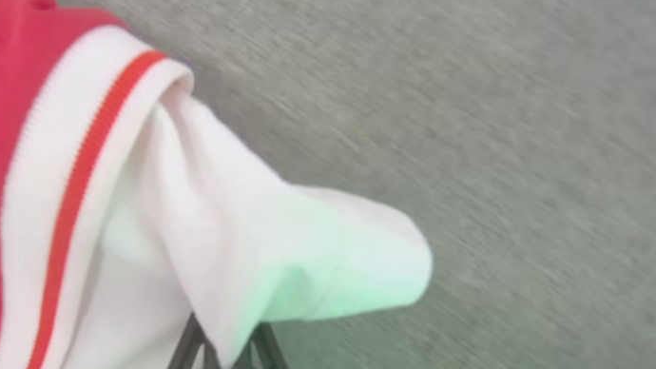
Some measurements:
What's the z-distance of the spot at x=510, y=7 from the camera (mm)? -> approximately 169 millimetres
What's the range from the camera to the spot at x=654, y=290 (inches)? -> approximately 5.8 inches
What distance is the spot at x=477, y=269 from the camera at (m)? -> approximately 0.137 metres
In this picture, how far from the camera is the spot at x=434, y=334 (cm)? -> approximately 12.9 centimetres
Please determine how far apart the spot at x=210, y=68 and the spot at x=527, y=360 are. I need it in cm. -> approximately 11.6 centimetres
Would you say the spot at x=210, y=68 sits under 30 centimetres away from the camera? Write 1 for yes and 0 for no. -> 1
